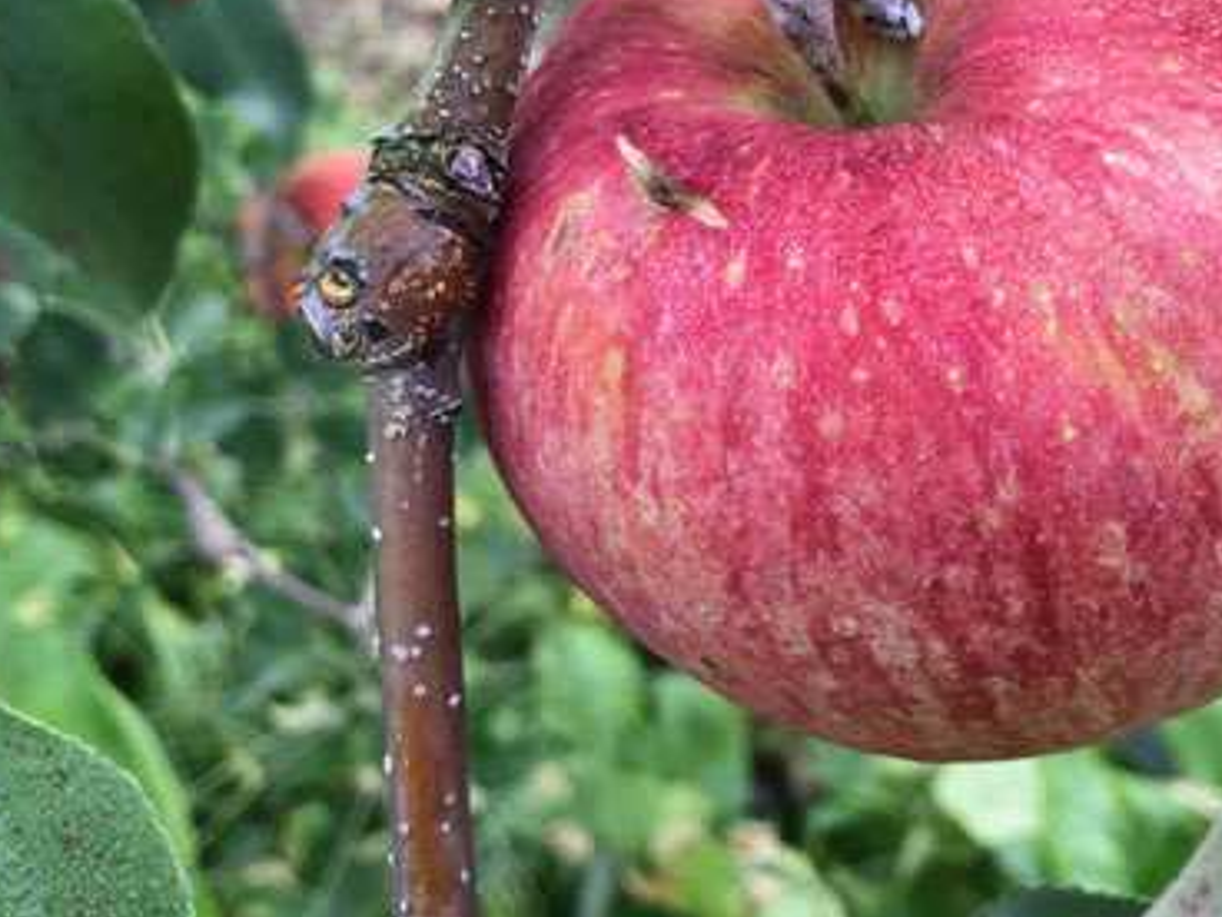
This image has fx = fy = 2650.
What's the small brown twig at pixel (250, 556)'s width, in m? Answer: 0.004 metres
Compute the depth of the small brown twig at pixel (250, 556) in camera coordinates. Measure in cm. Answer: 43.6 centimetres
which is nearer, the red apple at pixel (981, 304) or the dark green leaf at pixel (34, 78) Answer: the red apple
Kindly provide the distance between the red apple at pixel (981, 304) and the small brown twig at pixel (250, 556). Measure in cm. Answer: 25.6 centimetres
